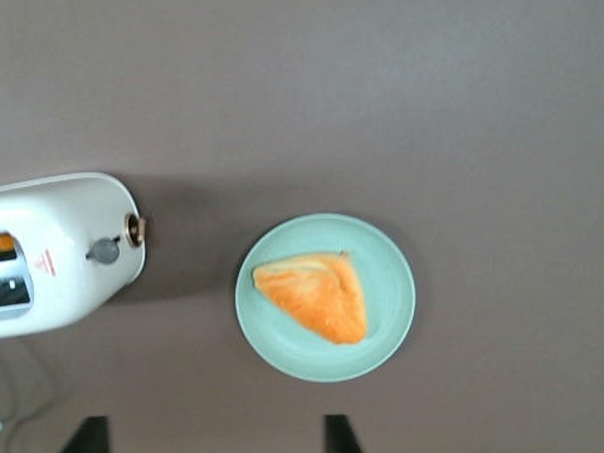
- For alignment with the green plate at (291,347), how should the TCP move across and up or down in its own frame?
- right by 0.056 m, then down by 0.113 m
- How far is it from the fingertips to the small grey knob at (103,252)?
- ~0.305 m
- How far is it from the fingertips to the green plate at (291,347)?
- ~0.433 m
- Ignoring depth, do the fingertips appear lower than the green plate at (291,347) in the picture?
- yes
